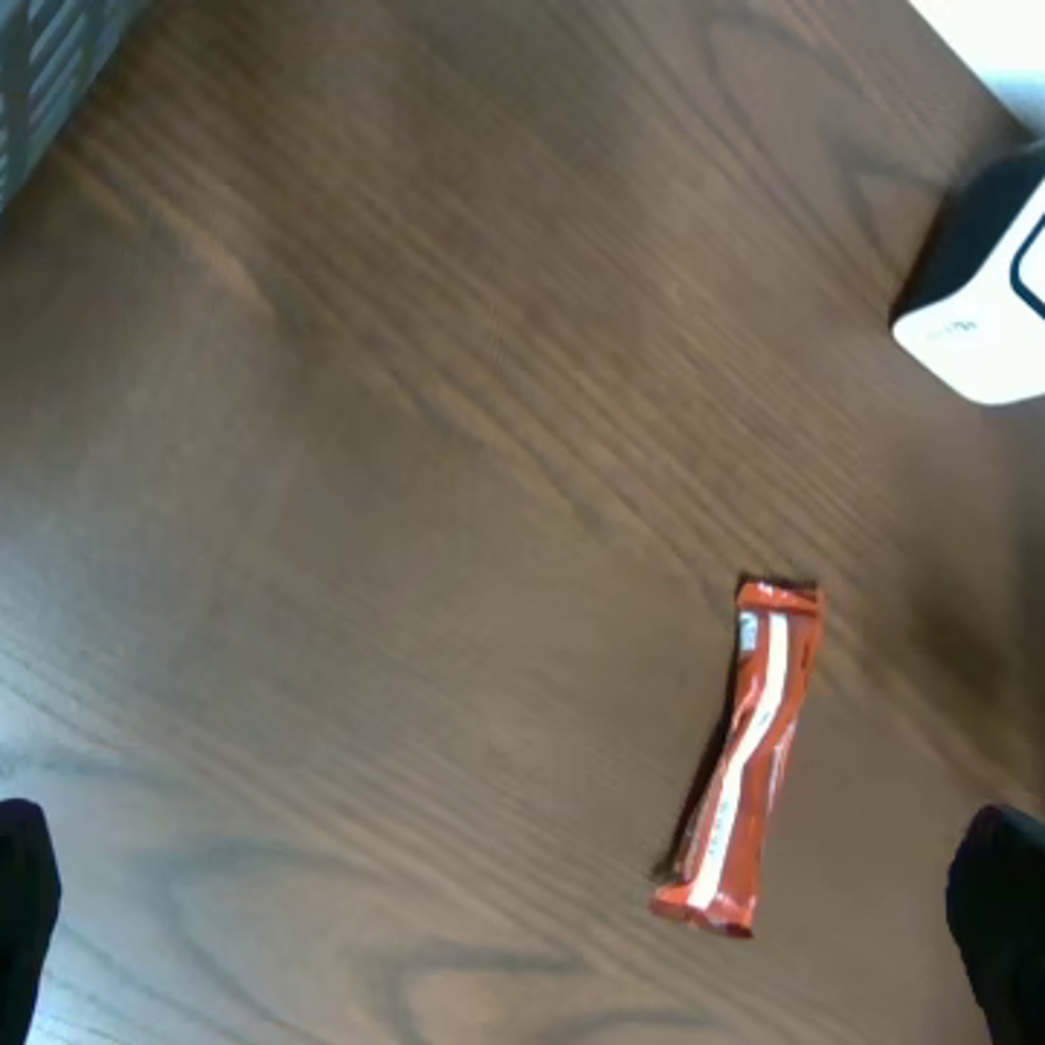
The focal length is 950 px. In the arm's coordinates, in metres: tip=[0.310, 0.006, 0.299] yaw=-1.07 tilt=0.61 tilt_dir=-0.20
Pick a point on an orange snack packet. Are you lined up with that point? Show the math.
Orange snack packet: pixel (712, 889)
Where the gripper would land, going straight down: (177, 601)
Offset right in the image ≈ 0.243 m
Offset up in the image ≈ -0.145 m
Image right, in the arm's axes = (cos(yaw), sin(yaw)) = (cos(-1.07), sin(-1.07)) = (0.480, -0.877)
Image up, in the arm's axes = (-sin(yaw), cos(yaw)) = (0.877, 0.480)
Move = offset right × image right + offset up × image up = 0.243 × (0.480, -0.877) + (-0.145) × (0.877, 0.480) = (-0.011, -0.283) m
New position = tip + move = (0.310, 0.006) + (-0.011, -0.283) = (0.299, -0.277) m
Distance to move = √((-0.011)² + (-0.283)²) = 0.283 m
Lined up (within 0.02 m)? 0.283 ≥ 0.02, so no
